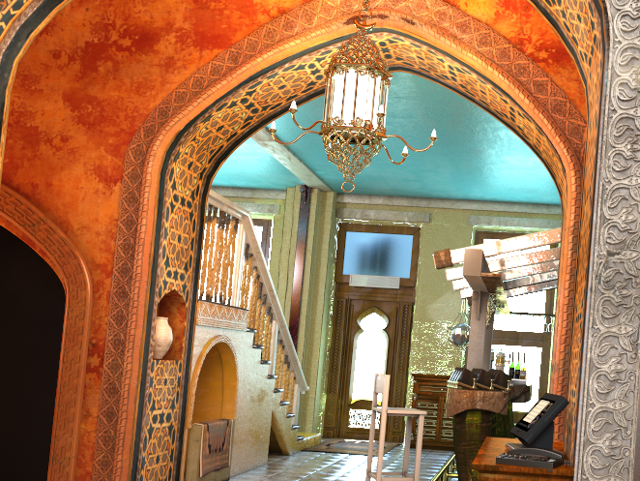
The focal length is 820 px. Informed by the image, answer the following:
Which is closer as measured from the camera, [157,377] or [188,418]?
[157,377]

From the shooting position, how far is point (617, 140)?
11.7 feet

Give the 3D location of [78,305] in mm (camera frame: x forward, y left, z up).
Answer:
(7647, 2031, -583)

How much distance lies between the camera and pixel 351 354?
15.2m

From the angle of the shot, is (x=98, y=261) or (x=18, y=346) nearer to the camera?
(x=98, y=261)

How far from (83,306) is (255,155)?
5883 mm

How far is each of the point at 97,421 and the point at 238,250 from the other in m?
3.06

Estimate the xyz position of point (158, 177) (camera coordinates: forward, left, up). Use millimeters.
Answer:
(7718, 1384, 525)

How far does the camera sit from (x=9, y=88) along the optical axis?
5.71 meters

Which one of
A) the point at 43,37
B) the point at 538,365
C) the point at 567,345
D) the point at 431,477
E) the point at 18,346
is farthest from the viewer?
the point at 538,365

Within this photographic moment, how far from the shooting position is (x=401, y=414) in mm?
8813

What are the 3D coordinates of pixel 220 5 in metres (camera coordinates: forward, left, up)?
(7.74, 0.85, 2.02)

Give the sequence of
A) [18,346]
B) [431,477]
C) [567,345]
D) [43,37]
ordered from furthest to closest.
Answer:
[431,477] → [18,346] → [43,37] → [567,345]

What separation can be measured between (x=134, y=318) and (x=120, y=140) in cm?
158

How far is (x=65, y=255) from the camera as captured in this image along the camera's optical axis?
774cm

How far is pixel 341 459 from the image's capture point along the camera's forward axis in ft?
39.3

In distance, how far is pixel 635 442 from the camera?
10.9 feet

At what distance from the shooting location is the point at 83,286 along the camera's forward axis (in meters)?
7.65

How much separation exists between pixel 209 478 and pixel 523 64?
530cm

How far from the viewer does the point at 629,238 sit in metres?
3.47

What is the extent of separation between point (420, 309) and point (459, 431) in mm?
6633

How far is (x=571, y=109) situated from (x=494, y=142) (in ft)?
13.2

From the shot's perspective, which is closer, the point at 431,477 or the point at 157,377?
the point at 157,377
